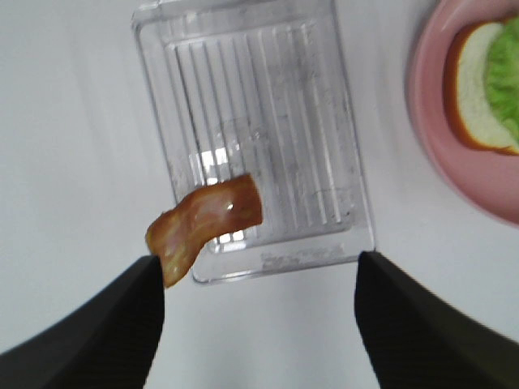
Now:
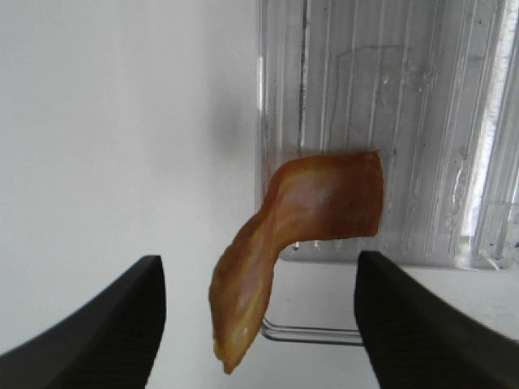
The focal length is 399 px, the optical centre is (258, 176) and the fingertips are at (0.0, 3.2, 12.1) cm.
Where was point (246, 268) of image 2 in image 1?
[168, 234]
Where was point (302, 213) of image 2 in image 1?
[215, 219]
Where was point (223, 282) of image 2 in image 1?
[153, 236]
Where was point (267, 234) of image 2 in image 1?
[184, 222]
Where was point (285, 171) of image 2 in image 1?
[195, 193]
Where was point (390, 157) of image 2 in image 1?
[257, 176]
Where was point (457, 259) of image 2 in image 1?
[316, 230]
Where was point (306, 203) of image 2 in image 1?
[217, 213]
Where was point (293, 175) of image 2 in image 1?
[203, 196]
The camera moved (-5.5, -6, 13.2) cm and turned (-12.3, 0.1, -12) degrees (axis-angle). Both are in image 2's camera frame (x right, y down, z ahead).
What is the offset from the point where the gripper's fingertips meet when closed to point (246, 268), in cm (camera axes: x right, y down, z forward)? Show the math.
Match in image 1: (168, 234)
Lens distortion: small
Corrected for the turn = (168, 234) rotated by (12.3, -0.1, 12) degrees = (166, 129)
Parallax in y = 129 − 268 = -139 px
Pixels from centre = 129 − 176 = -47 px
Depth = (focal length × move down − pixels from centre × move ahead) ÷ parallax = (399 × (-6) − (-47) × 13.2) ÷ (-139) = (-2394 − (-620.4)) ÷ (-139) = -1773.6 ÷ (-139) = 12.8 cm
Right of the camera = (x − centre x) × depth ÷ focal length = (246 − 258) × 12.8 ÷ 399 = -0.4 cm
Down from the camera = (y − centre y) × depth ÷ focal length = (268 − 176) × 12.8 ÷ 399 = 3.0 cm
From the fingertips = (right, down, depth) − fingertips = (-0.4, 3.0, 12.8) − (0.0, 3.2, 12.1) = (-0.4, -0.2, 0.7) cm
Between the fingers? maybe
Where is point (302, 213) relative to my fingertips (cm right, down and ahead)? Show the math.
Match in image 1: (215, 219)
Lens distortion: small
Corrected for the turn = (215, 219) rotated by (12.3, -0.1, 12) degrees = (215, 124)
Parallax in y = 124 − 213 = -89 px
Pixels from centre = 124 − 176 = -52 px
Depth = (focal length × move down − pixels from centre × move ahead) ÷ parallax = (399 × (-6) − (-52) × 13.2) ÷ (-89) = (-2394 − (-686.4)) ÷ (-89) = -1707.6 ÷ (-89) = 19.2 cm
Right of the camera = (x − centre x) × depth ÷ focal length = (302 − 258) × 19.2 ÷ 399 = 2.1 cm
Down from the camera = (y − centre y) × depth ÷ focal length = (213 − 176) × 19.2 ÷ 399 = 1.8 cm
From the fingertips = (right, down, depth) − fingertips = (2.1, 1.8, 19.2) − (0.0, 3.2, 12.1) = (2.1, -1.4, 7.1) cm
Between the fingers? no
